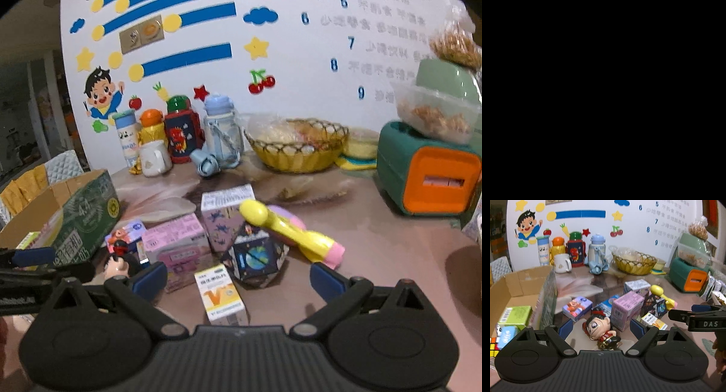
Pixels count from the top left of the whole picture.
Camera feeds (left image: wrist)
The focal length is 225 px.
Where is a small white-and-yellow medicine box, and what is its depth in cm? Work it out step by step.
Location: (220, 295)
Edges: (203, 306), (238, 292)
Apparent size = sqrt((238 - 203)**2 + (306 - 292)**2) = 38 px
Real size ~ 3.6 cm
Depth = focal length * real size / apparent size = 225 * 3.6 / 38 = 21.3 cm
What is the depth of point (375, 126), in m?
0.565
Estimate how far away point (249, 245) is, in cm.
22.8
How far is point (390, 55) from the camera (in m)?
0.425
